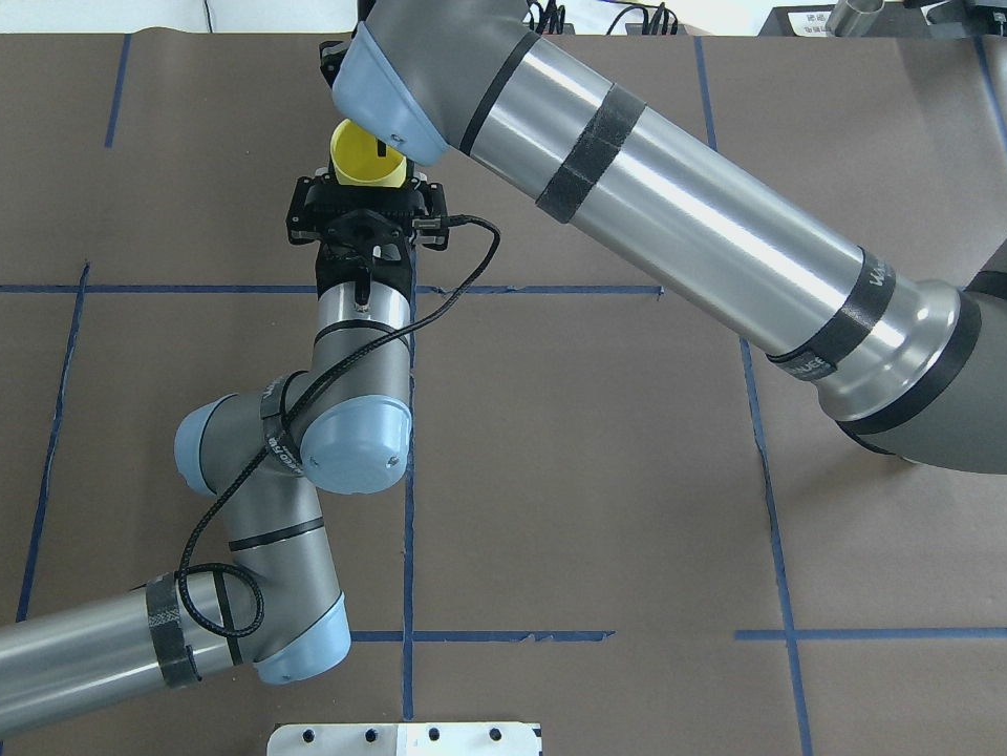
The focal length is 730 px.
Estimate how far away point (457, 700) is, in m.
0.73
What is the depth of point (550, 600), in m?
0.77
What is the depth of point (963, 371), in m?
0.38
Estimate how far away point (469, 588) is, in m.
0.77
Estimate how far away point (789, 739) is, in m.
0.73
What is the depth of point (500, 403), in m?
0.85
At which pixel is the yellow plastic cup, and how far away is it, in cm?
(355, 158), 63.6 cm
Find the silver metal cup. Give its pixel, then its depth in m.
(848, 18), 1.076 m
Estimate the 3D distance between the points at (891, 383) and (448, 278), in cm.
56.9
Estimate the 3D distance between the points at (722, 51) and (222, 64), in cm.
69.9
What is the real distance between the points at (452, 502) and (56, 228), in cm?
60.7
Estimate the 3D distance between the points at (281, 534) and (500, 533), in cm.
31.4
